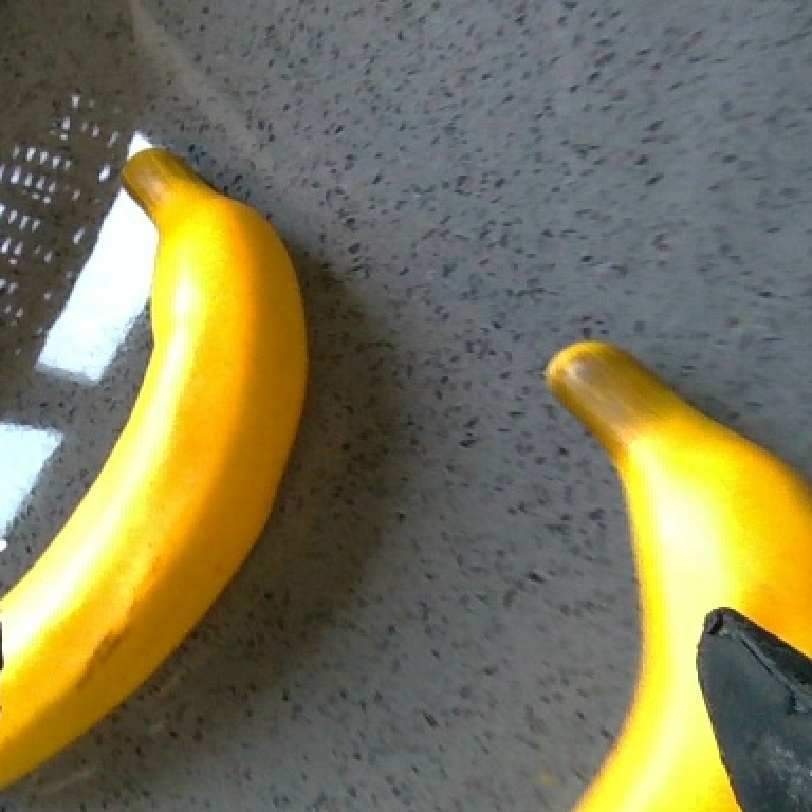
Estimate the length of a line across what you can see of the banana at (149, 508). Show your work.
Physical size ≈ 13.2 cm
Endpoints: (85, 731), (238, 203)
Size in the image = √((238 − 85)² + (731 − 203)²) = 550 px
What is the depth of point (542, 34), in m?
0.209
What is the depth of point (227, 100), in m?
0.236
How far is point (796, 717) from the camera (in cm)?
8.3
